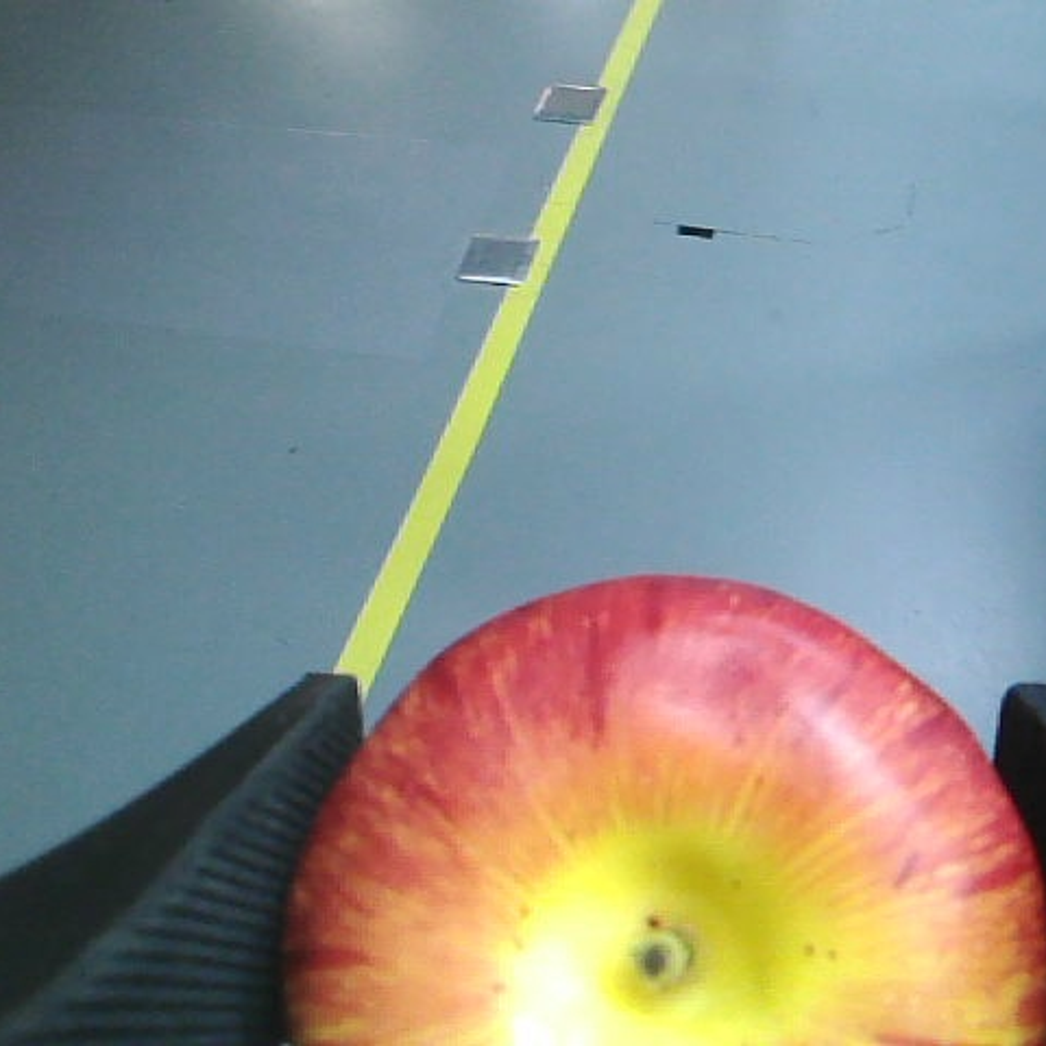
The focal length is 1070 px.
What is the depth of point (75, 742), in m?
1.327
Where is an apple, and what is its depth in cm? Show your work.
Pixel: (661, 811)
Opposite edges: (321, 811), (1014, 811)
Span in the image = 1014 - 321 = 693 px
Real span ≈ 6.6 cm
Depth = focal length · real span / span in the image = 1070 · 6.6 / 693 = 10.2 cm
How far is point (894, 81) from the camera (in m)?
2.010
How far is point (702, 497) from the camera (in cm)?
147.6
